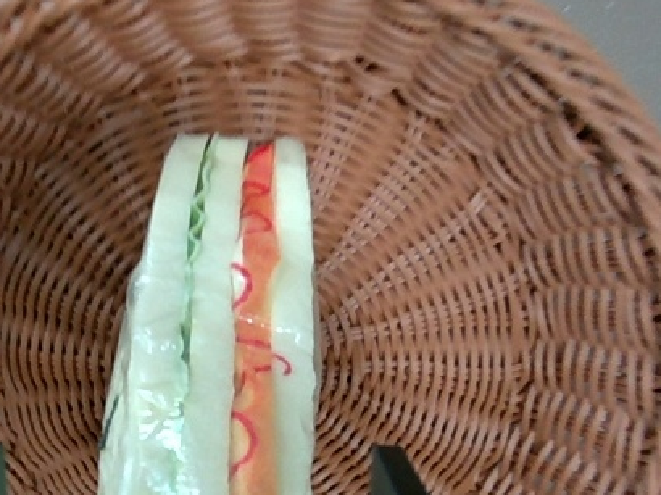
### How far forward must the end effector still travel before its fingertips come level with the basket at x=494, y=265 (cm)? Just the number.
8.3

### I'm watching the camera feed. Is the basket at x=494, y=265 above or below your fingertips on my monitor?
above

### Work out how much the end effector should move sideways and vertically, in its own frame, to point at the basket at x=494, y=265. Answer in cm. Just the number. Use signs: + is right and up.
+11.1, +3.5

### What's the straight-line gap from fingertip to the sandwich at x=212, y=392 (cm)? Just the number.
1.8

